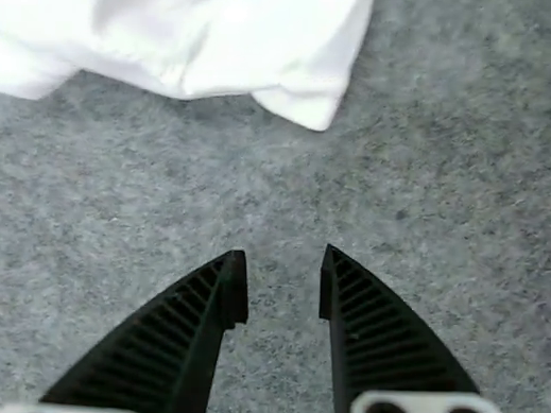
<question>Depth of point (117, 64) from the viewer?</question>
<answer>4.5in</answer>
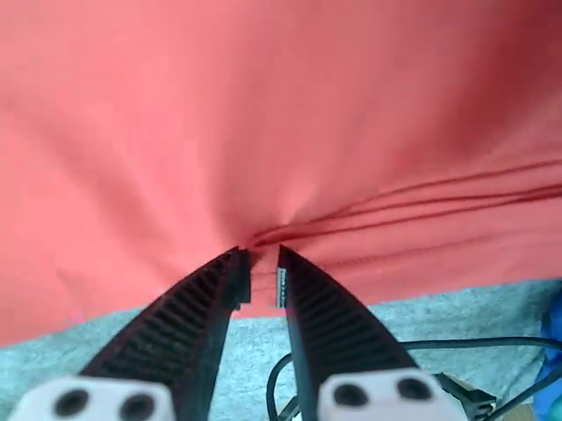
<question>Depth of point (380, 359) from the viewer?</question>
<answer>3.4in</answer>
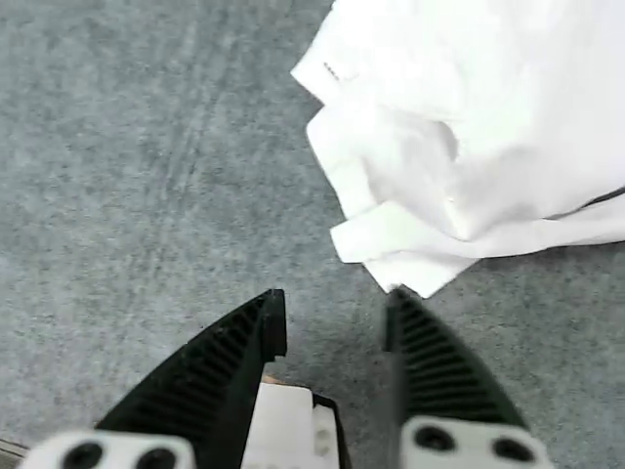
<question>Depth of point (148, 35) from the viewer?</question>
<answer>7.7in</answer>
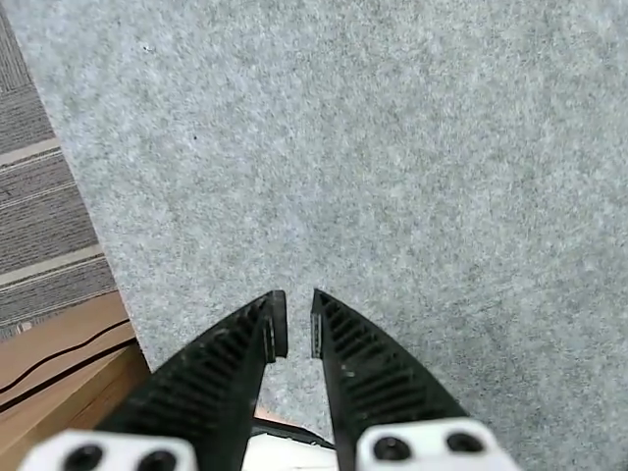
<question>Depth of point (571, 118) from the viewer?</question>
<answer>8.6in</answer>
